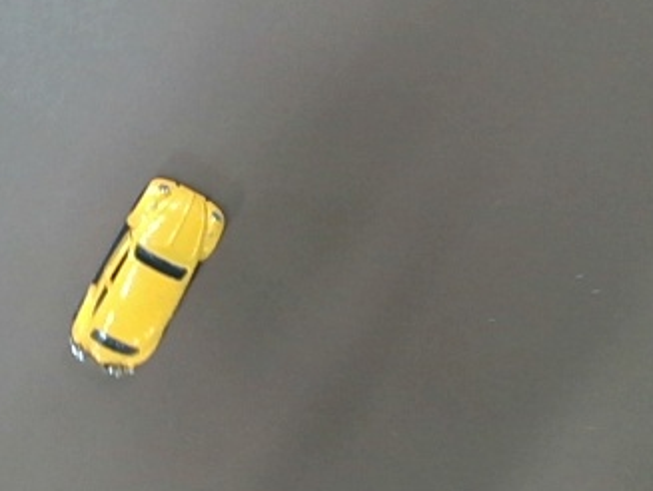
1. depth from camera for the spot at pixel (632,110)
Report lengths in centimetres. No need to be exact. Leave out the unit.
47
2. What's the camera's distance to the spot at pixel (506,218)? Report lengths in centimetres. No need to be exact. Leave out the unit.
47
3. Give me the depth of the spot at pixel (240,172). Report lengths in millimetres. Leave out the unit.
422
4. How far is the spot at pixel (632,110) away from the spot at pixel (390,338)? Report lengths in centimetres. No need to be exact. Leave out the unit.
20
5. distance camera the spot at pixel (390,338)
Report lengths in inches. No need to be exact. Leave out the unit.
18
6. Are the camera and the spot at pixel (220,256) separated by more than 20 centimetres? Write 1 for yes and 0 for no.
1
